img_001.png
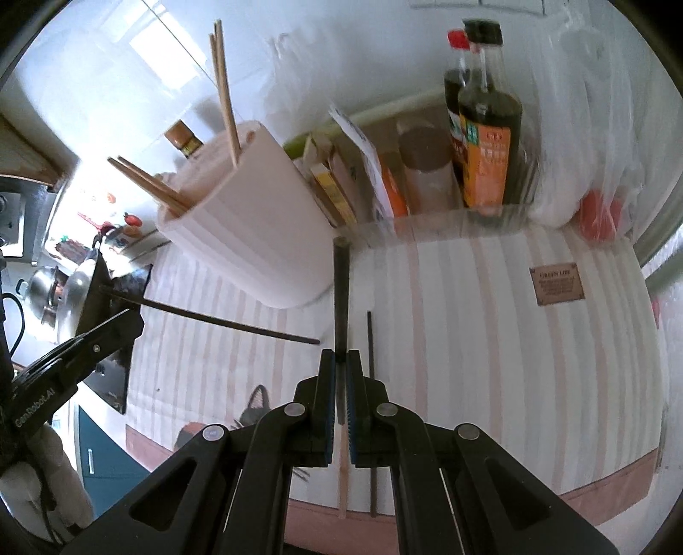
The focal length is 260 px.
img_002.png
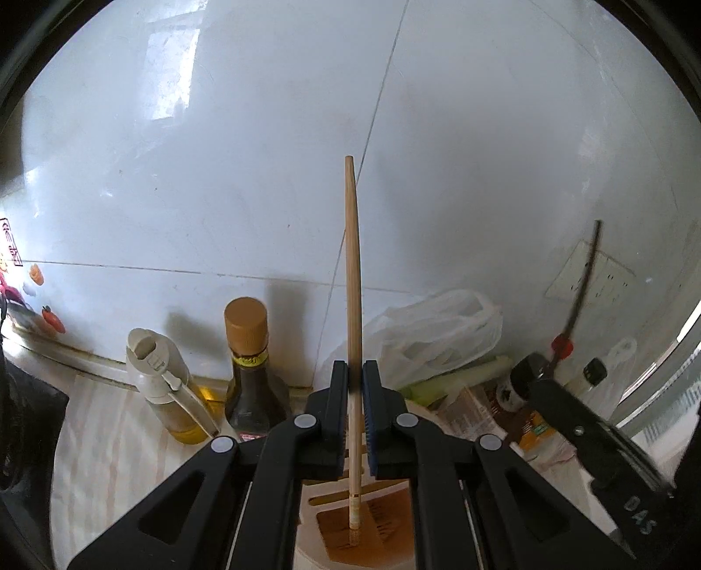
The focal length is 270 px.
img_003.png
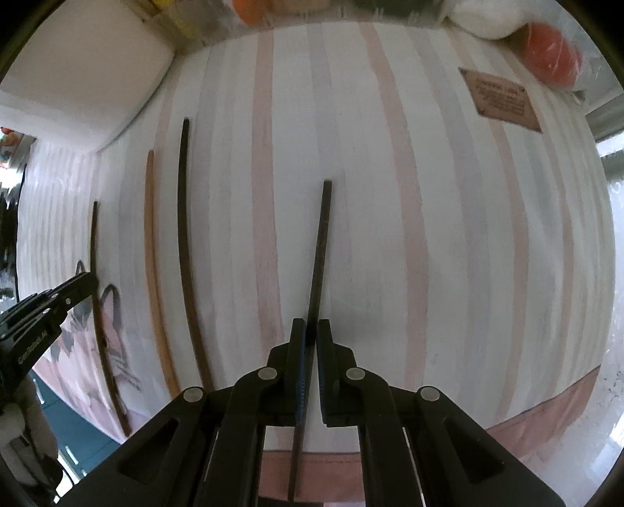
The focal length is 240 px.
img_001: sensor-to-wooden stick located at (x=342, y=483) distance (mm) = 211
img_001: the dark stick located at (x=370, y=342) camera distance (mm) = 264
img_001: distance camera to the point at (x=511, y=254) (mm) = 241
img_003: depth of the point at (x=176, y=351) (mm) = 142
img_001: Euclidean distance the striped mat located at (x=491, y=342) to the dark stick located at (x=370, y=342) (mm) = 122
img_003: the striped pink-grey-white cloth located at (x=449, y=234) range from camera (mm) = 115
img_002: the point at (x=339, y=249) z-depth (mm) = 201
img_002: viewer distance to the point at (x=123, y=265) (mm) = 178
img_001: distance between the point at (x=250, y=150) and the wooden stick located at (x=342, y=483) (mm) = 316
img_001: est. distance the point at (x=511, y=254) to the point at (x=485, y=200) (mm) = 68
